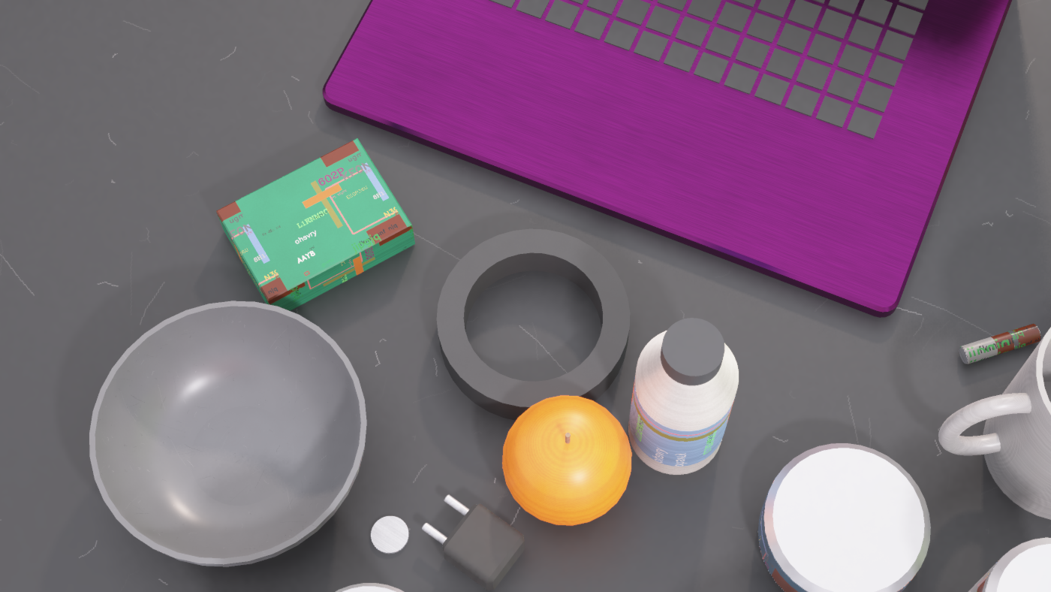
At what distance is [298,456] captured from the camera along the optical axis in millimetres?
905

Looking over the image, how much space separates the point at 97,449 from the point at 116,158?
200 mm

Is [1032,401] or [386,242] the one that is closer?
[1032,401]

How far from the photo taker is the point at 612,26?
100.1cm

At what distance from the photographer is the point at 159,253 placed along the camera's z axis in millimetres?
959

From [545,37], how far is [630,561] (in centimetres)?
31.8

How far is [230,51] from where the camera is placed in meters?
1.012

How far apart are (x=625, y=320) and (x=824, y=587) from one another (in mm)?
179

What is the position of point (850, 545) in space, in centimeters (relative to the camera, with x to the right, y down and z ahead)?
(16.5, 12.6, 85.1)

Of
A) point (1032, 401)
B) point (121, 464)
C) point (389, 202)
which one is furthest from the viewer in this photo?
point (389, 202)

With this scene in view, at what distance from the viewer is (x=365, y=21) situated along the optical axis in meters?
1.005

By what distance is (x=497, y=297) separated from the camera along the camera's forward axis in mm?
946

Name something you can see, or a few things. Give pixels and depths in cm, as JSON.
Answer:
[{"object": "mug", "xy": [1013, 433], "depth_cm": 85.3}, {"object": "coin", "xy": [389, 534], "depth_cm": 89.0}]

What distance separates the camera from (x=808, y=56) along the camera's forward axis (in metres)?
0.992

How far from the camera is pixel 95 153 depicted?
0.985 metres

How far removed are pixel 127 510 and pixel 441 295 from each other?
201 mm

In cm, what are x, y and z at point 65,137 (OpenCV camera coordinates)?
(-27.1, -9.3, 99.0)

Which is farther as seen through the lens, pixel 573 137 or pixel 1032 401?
pixel 573 137
